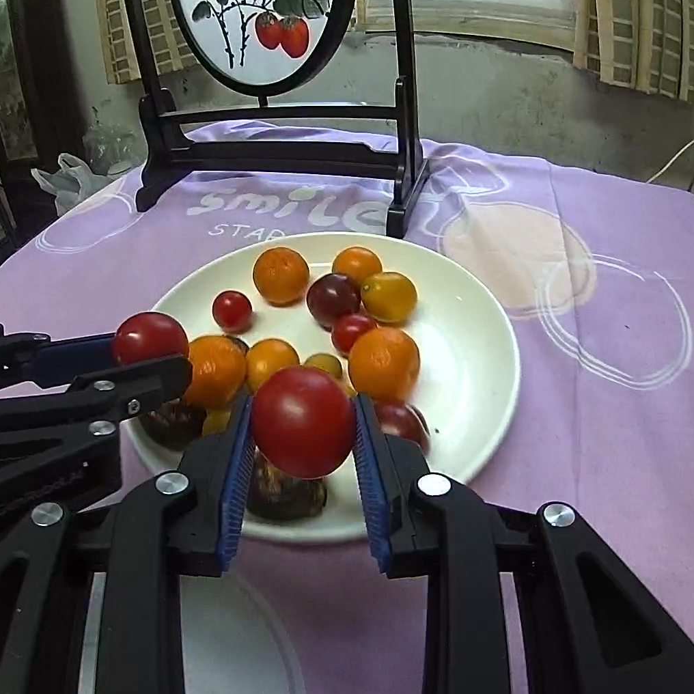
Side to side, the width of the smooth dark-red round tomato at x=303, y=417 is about 2.8 cm.
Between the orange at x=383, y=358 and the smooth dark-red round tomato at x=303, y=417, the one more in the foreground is the smooth dark-red round tomato.
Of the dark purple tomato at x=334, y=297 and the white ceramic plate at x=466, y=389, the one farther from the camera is the dark purple tomato.
